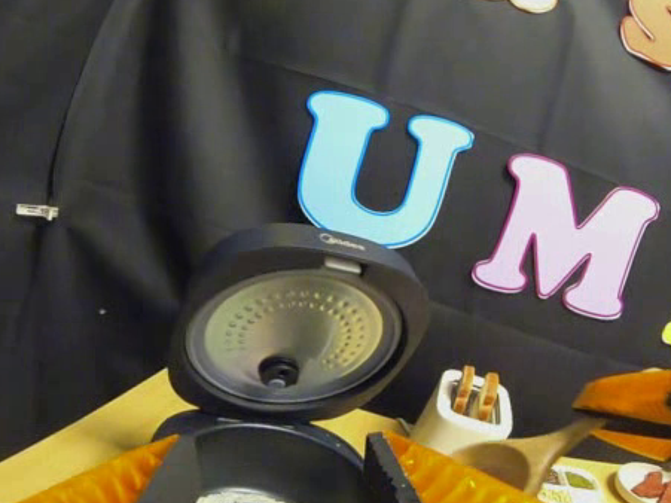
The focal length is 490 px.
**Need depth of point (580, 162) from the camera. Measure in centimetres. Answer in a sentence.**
Its depth is about 86.8 cm.

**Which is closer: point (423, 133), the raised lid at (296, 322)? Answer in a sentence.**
It's the raised lid at (296, 322).

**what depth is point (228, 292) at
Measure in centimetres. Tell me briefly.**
Looks like 38.3 cm.

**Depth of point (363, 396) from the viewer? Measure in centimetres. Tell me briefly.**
Looks like 48.9 cm.

